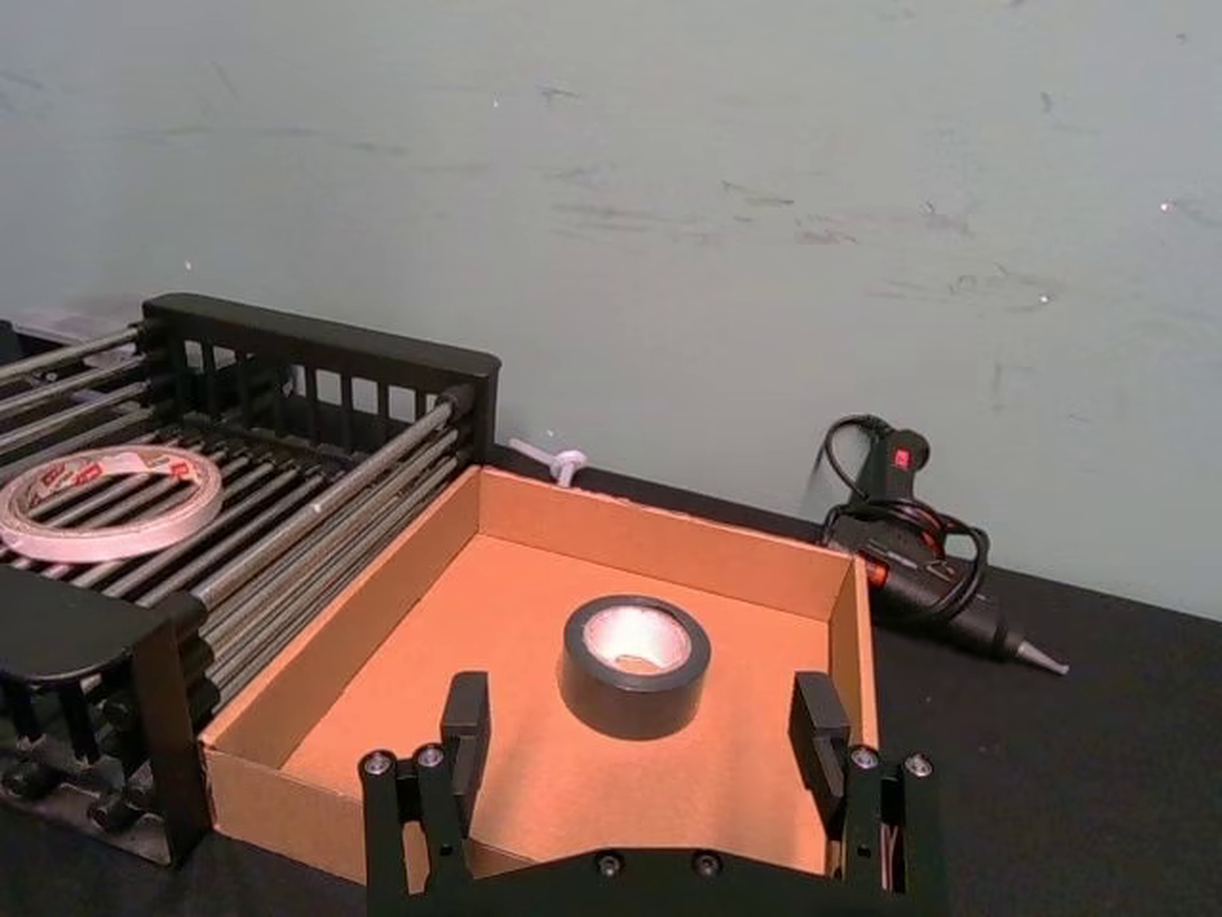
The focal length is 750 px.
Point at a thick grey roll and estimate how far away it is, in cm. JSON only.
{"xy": [638, 654], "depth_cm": 32.7}
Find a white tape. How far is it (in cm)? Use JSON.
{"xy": [44, 543], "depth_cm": 31.9}
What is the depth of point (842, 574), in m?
0.360
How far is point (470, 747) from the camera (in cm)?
16.2
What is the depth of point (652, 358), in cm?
46.3
